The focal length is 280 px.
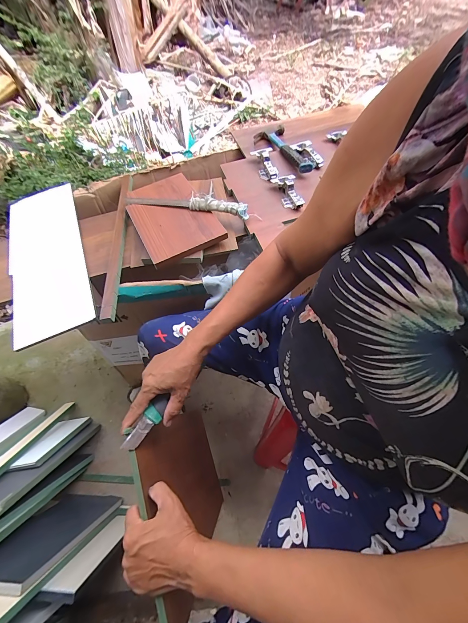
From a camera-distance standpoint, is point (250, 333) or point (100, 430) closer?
point (250, 333)

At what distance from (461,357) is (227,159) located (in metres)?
0.800

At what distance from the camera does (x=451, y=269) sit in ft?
0.623

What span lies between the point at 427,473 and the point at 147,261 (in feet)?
1.797

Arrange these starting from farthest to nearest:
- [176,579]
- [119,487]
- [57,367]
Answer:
[57,367], [119,487], [176,579]

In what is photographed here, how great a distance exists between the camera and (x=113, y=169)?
1.461 meters

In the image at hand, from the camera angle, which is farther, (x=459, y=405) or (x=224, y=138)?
(x=224, y=138)

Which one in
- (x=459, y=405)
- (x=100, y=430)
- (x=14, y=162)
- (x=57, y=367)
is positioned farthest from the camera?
(x=14, y=162)

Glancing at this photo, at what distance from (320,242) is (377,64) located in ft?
8.656

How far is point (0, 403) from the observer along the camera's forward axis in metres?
0.846

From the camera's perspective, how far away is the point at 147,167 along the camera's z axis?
1.656 m

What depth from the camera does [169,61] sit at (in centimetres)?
198.5

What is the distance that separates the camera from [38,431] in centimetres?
75.1

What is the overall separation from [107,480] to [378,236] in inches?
37.49

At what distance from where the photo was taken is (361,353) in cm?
26.0

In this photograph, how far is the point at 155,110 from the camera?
63.40 inches

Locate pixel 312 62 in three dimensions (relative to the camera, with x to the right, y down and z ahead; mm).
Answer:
(599, -1911, 2121)

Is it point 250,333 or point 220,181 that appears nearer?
point 250,333

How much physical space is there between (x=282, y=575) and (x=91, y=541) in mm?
613

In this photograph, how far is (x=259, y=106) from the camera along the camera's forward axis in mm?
1896

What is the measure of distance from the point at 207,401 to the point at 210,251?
0.579 meters

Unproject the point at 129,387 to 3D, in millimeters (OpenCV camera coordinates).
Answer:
(-370, 269, 976)

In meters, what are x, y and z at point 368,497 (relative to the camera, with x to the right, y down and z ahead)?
(0.169, 0.234, 0.348)
